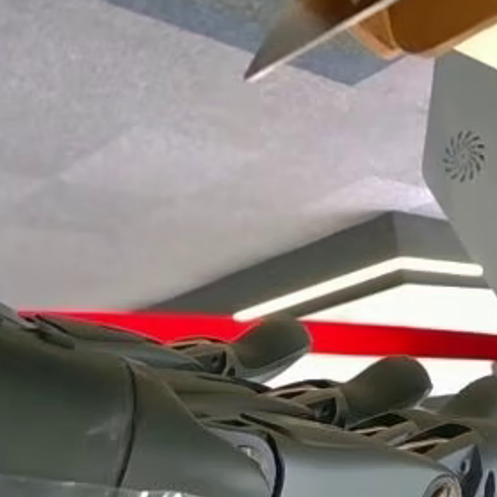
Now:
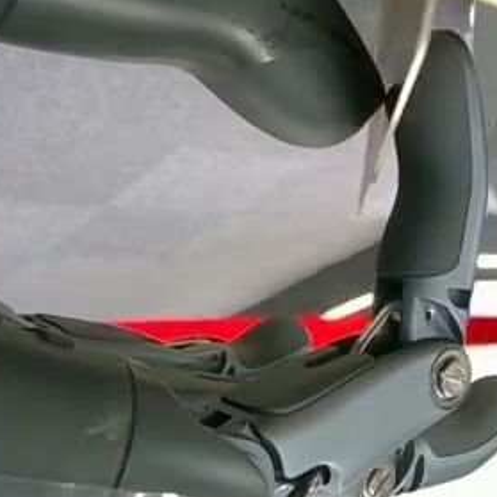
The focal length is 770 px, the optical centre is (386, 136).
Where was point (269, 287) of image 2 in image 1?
[213, 272]
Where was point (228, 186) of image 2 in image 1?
[180, 169]
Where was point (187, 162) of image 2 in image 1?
[141, 143]
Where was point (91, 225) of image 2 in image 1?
[36, 196]
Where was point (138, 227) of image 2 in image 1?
[84, 202]
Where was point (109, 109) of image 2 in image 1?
[65, 83]
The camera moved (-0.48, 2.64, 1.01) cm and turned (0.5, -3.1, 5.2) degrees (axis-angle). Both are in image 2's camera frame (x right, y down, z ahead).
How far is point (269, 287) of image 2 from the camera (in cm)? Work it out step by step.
Same point in image 1: (213, 272)
Lens distortion: small
With the camera's turn undone = (213, 272) rotated by (-0.5, 3.1, -5.2) degrees = (269, 291)
Parallax in y = 291 − 287 = 4 px, too small to triangulate
Depth by eye ≈ 429.9 cm
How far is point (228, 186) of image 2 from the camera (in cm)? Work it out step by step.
Same point in image 1: (180, 169)
Lens distortion: small
With the camera's turn undone = (180, 169) rotated by (-0.5, 3.1, -5.2) degrees = (228, 192)
Parallax in y = 192 − 186 = 6 px, too small to triangulate
Depth by eye ≈ 294.9 cm
